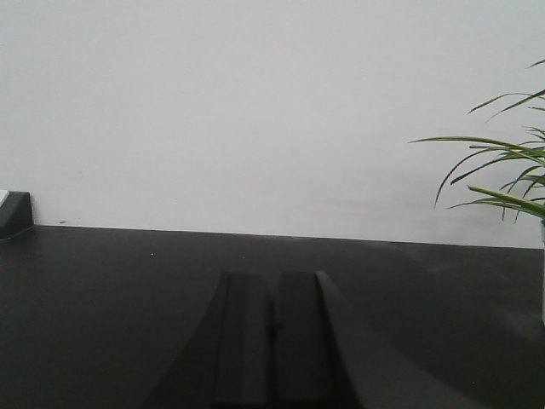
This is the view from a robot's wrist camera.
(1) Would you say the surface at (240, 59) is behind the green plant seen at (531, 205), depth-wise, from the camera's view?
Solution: yes
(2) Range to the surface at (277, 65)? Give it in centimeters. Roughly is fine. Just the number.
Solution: 77
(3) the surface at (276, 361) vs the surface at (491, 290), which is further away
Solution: surface at (491, 290)
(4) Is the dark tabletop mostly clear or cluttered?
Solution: mostly clear
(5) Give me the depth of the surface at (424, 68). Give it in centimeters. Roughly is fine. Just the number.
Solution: 77
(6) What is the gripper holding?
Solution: nothing
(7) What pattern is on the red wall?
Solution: The wall is white and plain
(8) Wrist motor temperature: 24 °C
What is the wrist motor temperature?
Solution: 24 °C
